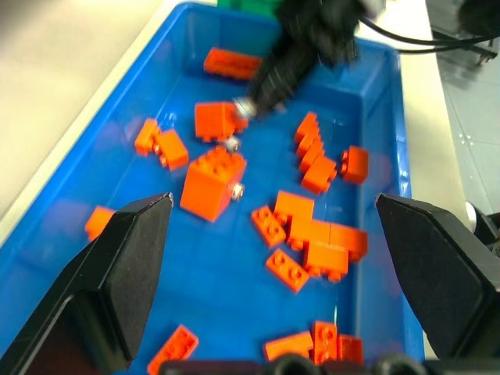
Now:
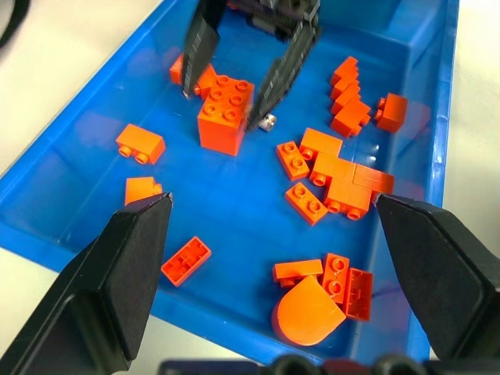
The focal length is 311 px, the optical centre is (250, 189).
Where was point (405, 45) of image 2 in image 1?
[357, 95]
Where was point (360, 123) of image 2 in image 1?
[328, 180]
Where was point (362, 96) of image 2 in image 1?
[325, 151]
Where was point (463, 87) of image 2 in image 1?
[414, 131]
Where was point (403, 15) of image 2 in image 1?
[352, 70]
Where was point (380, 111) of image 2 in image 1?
[344, 165]
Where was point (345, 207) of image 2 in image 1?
[325, 270]
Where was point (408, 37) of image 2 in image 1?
[359, 89]
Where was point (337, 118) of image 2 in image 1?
[306, 177]
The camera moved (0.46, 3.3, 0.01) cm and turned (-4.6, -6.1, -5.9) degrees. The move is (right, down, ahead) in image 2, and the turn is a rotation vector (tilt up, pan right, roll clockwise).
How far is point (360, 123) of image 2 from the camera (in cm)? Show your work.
In image 1: (328, 180)
Lens distortion: small
Corrected for the turn = (328, 180) rotated by (4.6, 6.1, 5.9) degrees = (367, 164)
Disparity in y = 164 - 123 = 41 px
Pixels from centre = 164 - 189 = -25 px
Depth = (focal length · move down - pixels from centre · move ahead) / disparity = (311 · 3.3 - (-25) · 0.01) / 41 = (1026.3 - (-0.25)) / 41 = 1026.55 / 41 = 25.0 cm
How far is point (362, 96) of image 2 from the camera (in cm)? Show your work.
In image 1: (325, 151)
Lens distortion: small
Corrected for the turn = (325, 151) rotated by (4.6, 6.1, 5.9) degrees = (367, 134)
Disparity in y = 134 - 96 = 38 px
Pixels from centre = 134 - 189 = -55 px
Depth = (focal length · move down - pixels from centre · move ahead) / disparity = (311 · 3.3 - (-55) · 0.01) / 38 = (1026.3 - (-0.55)) / 38 = 1026.85 / 38 = 27.0 cm
